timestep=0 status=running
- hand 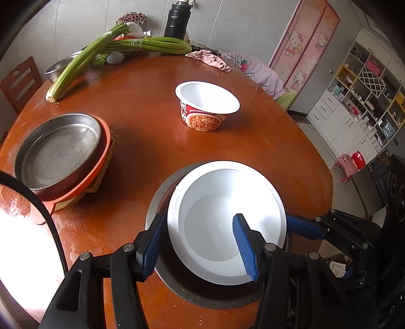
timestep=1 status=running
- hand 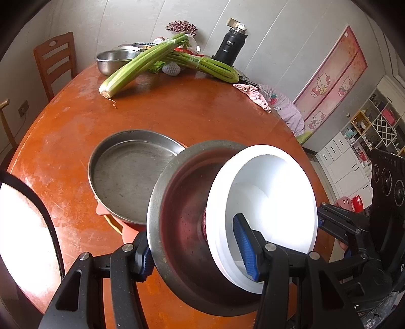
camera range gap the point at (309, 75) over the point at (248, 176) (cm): 93.5
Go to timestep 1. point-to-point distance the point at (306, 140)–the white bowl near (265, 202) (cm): 264.1
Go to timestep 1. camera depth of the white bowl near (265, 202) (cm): 14.6
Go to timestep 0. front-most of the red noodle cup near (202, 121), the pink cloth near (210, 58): red noodle cup
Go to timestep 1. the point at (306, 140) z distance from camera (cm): 208.8
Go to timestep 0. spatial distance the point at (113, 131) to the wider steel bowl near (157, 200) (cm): 16.2
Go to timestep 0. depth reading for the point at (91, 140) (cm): 16.4
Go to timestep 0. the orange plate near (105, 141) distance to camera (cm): 14.6
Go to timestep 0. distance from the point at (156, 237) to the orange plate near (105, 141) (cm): 12.3
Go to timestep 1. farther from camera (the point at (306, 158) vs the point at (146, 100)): point at (306, 158)
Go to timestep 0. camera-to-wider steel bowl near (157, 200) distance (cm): 12.9
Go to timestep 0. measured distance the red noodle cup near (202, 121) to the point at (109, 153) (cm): 14.4
